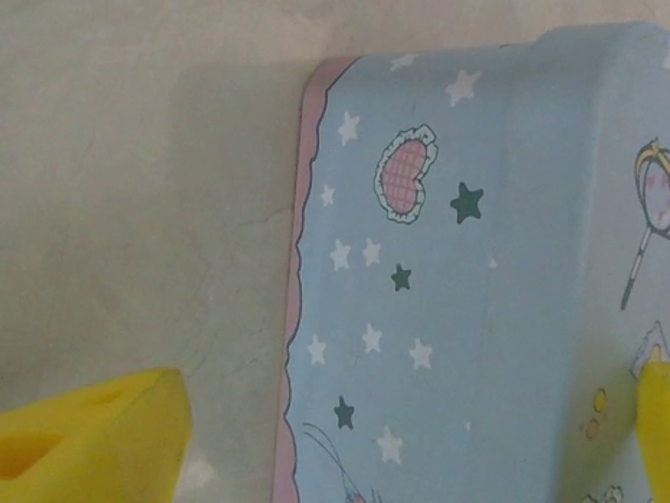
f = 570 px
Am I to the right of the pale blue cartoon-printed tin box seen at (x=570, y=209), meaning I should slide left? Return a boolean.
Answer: false
